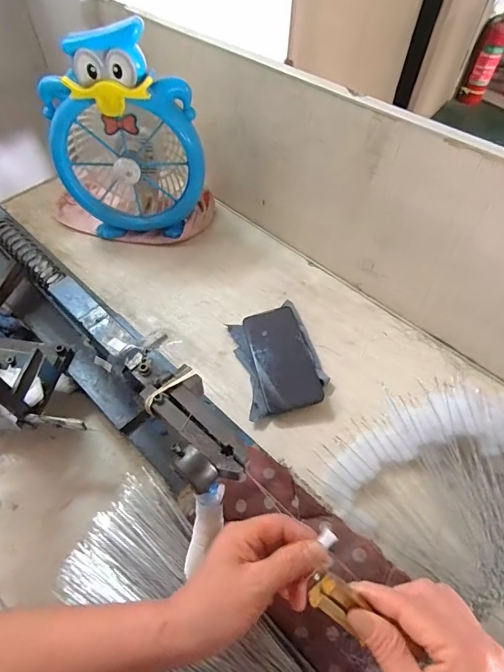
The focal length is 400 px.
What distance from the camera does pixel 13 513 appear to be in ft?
1.53

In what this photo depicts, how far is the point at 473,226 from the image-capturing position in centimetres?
47.2

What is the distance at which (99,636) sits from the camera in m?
0.26

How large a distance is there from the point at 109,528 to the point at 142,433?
4.18 inches

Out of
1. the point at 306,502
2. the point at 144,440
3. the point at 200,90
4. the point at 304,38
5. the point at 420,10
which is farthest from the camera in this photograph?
the point at 420,10

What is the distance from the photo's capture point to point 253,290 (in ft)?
2.16

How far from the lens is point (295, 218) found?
2.216ft

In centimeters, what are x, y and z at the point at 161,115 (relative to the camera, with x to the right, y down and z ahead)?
(-12.8, -31.3, 57.0)

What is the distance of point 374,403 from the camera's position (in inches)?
21.57

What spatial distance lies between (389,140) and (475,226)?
14.4 centimetres

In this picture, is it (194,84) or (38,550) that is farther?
(194,84)

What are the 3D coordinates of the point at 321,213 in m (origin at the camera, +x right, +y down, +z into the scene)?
(0.110, -0.193, 0.633)

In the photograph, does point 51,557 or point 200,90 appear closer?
point 51,557

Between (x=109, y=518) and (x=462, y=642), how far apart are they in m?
0.36

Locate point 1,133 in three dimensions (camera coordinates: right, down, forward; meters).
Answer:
(-0.662, -0.536, 1.057)

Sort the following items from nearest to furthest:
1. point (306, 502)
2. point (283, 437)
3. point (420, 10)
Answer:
1. point (306, 502)
2. point (283, 437)
3. point (420, 10)

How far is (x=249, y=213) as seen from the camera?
0.73m

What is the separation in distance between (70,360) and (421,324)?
1.650ft

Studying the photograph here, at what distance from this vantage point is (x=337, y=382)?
0.56 metres

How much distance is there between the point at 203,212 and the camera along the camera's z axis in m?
0.73

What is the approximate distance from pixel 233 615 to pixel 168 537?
0.17 m

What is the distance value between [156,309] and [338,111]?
1.239 feet

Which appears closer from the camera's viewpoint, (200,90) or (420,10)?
(200,90)
